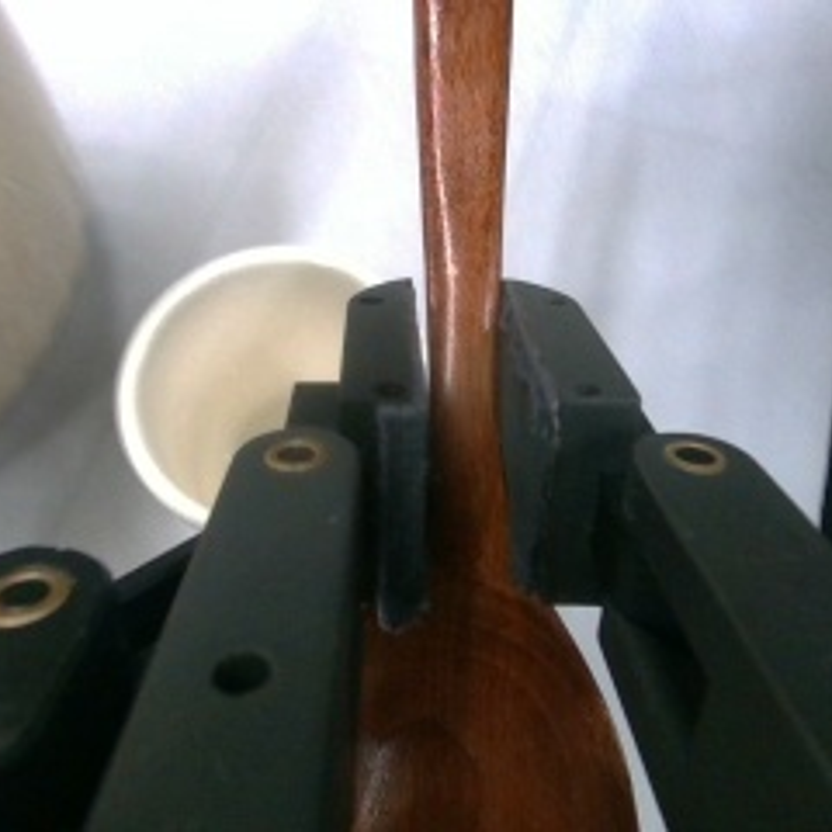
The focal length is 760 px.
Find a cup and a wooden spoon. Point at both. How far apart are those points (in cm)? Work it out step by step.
Cup: at (240, 331), depth: about 17.2 cm
Wooden spoon: at (487, 754), depth: about 8.8 cm
Gap across the image: about 7.5 cm
Depth gap = 17.2 - 8.8 = 8.4 cm
Total distance = sqrt(gap across the image^2 + depth gap^2) = sqrt(7.5^2 + 8.4^2) = 11.3 cm
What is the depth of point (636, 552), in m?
0.077
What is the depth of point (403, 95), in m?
0.265
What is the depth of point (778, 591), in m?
0.060
